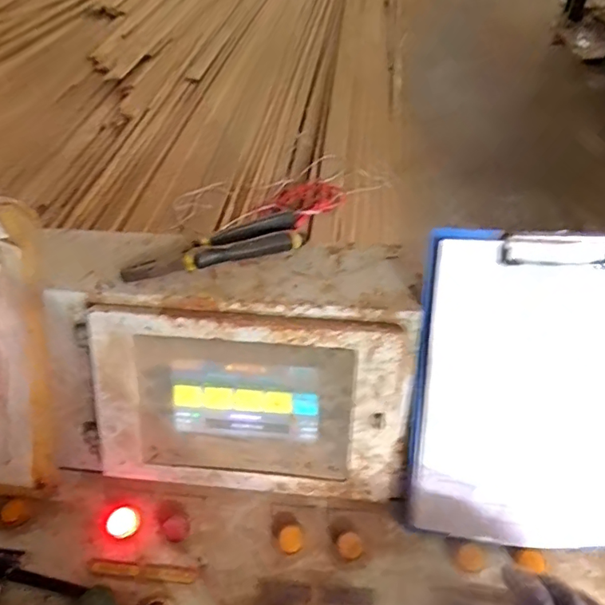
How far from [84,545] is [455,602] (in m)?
0.38

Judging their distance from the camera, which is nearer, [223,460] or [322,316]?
[322,316]

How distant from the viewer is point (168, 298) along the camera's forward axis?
49.6 cm

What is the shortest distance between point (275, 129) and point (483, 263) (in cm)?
247.5

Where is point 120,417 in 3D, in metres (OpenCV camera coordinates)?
(-0.191, 0.121, 0.518)

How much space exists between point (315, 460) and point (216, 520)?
0.423 feet

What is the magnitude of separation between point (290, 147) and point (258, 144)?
0.647 ft

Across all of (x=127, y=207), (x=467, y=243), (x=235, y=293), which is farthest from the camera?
(x=127, y=207)

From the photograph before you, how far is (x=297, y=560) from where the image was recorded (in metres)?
0.51

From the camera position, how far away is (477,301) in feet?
1.49

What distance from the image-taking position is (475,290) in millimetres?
450

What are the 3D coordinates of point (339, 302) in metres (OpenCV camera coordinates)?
(0.036, 0.000, 0.481)

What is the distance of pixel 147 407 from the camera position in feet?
1.70

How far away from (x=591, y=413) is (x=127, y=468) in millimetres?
471

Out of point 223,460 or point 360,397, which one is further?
point 223,460

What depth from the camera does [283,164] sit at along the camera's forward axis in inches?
98.24

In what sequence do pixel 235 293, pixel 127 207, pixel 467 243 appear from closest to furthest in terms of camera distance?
pixel 467 243, pixel 235 293, pixel 127 207

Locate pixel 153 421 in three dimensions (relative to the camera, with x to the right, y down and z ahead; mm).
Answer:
(-158, 126, 521)

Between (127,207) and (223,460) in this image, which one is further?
(127,207)

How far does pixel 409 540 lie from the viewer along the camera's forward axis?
1.672 feet

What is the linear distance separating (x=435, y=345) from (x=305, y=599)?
0.28 meters

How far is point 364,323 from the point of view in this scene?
47.1cm

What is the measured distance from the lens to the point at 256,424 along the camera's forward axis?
0.52 metres
